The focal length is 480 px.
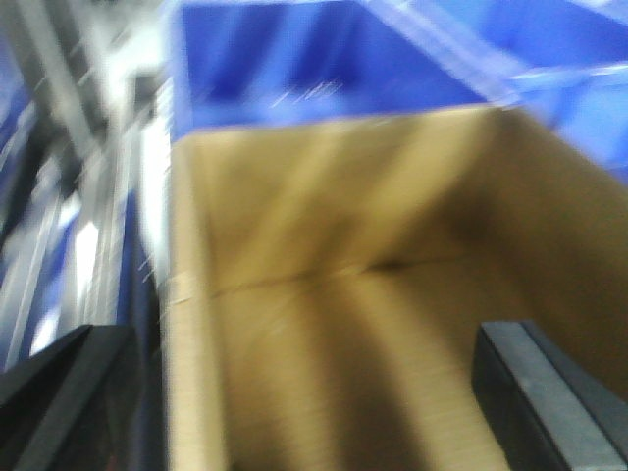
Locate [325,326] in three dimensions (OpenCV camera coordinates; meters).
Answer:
(0.022, 0.109, 0.464)

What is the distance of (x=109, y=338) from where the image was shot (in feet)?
0.347

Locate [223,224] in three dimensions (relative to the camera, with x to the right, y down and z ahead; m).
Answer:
(-0.071, 0.009, 0.432)

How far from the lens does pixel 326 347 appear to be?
444 mm

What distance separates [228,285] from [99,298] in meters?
0.130

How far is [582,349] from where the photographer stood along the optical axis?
410mm

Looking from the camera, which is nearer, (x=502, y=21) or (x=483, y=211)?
(x=483, y=211)

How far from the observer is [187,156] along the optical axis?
1.213 feet

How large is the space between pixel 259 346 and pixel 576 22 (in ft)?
2.531

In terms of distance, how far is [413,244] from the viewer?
503 mm

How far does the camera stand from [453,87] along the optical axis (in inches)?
21.20

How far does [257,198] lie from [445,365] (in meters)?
0.225

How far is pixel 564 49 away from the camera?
2.788 feet

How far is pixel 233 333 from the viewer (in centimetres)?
45.2

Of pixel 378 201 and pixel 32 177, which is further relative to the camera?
pixel 32 177

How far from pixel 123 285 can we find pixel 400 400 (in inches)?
11.77

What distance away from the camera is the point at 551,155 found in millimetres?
405

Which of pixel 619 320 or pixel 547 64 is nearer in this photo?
pixel 619 320

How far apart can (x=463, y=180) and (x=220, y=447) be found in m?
0.363

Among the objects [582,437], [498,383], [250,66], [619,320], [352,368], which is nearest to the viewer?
[582,437]

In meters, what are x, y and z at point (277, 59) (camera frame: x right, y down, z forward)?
(-0.045, -0.277, 0.860)

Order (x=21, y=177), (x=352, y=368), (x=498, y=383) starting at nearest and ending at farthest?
1. (x=498, y=383)
2. (x=352, y=368)
3. (x=21, y=177)

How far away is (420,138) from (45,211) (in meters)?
0.487
